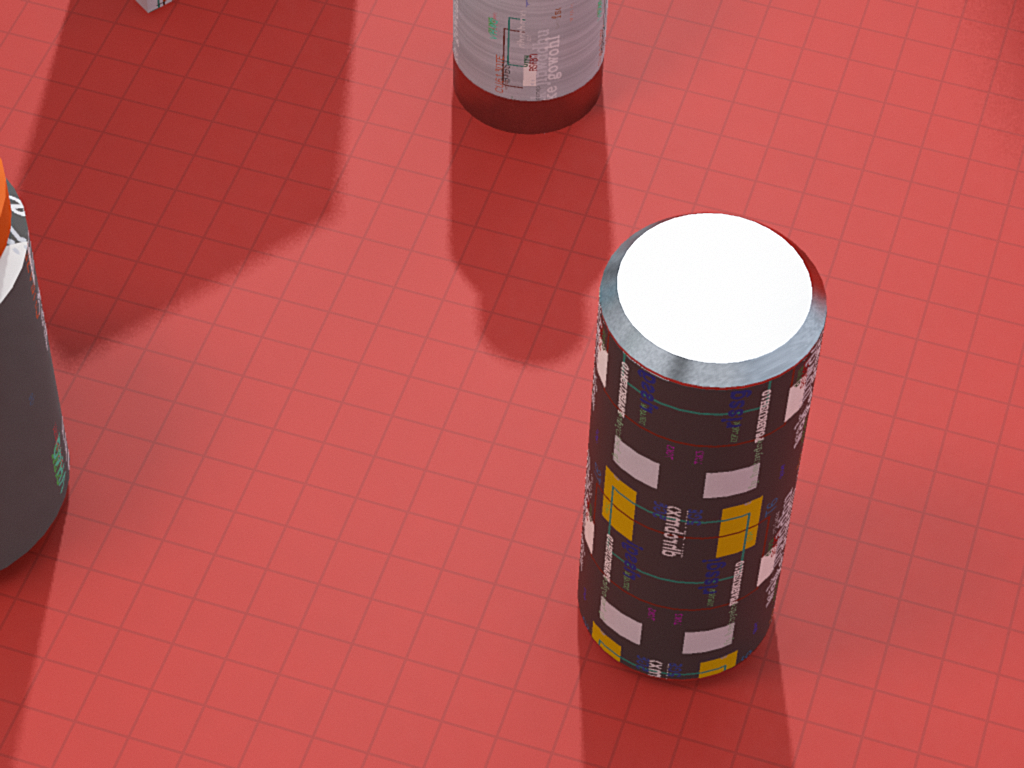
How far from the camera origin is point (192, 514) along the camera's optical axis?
74.2 cm

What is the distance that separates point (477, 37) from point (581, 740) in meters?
0.227

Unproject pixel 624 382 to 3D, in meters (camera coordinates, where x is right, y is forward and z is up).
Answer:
(0.026, 0.623, 0.000)

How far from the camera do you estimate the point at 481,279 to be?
0.797 meters

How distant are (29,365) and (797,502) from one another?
21.6cm

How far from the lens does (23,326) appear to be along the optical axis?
2.203ft

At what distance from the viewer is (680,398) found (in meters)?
0.613

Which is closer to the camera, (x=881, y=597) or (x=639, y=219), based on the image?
(x=881, y=597)

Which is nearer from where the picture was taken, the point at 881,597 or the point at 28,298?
the point at 28,298

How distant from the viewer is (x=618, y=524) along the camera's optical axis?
665 mm

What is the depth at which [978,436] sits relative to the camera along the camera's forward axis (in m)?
0.765

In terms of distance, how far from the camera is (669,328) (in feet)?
2.012

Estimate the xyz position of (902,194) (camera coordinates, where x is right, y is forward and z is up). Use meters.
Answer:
(0.120, 0.821, 0.058)

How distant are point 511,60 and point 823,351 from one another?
5.09 inches

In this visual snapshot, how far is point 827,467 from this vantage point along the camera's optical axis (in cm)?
75.7

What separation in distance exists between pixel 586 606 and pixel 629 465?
0.254ft

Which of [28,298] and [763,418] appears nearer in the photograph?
[763,418]

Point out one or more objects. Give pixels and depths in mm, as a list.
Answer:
- can (695, 440): 624 mm
